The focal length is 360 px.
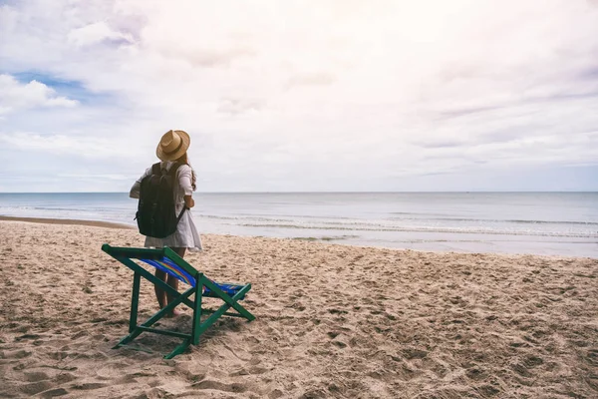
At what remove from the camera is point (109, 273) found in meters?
6.29

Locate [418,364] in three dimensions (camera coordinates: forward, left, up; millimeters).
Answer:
(3125, -1021, -1415)

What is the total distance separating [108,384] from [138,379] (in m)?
0.20

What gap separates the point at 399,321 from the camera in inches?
161

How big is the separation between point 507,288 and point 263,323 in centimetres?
381

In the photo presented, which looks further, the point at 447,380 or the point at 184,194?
the point at 184,194

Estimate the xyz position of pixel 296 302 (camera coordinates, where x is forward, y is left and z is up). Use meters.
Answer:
(4.79, 0.03, -1.36)

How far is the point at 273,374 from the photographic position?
2.89 metres

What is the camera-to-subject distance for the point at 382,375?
9.62 feet

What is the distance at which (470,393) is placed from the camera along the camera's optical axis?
2.67 m

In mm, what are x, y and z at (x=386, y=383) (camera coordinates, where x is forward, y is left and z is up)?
(2816, -674, -1421)

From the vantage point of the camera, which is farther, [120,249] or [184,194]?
[184,194]

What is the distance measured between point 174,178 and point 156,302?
215cm

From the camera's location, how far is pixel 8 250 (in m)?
7.90

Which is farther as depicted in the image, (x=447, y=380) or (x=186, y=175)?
(x=186, y=175)

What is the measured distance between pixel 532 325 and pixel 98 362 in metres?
4.28

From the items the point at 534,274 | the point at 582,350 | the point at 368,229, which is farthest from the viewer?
the point at 368,229

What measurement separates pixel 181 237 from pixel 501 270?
5920 millimetres

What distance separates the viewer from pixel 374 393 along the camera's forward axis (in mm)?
2668

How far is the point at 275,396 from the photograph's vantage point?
258cm

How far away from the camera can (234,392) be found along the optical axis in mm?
2619

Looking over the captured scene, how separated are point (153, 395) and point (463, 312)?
351 centimetres

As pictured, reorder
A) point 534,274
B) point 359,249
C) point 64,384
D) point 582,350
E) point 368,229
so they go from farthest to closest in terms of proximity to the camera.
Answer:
1. point 368,229
2. point 359,249
3. point 534,274
4. point 582,350
5. point 64,384
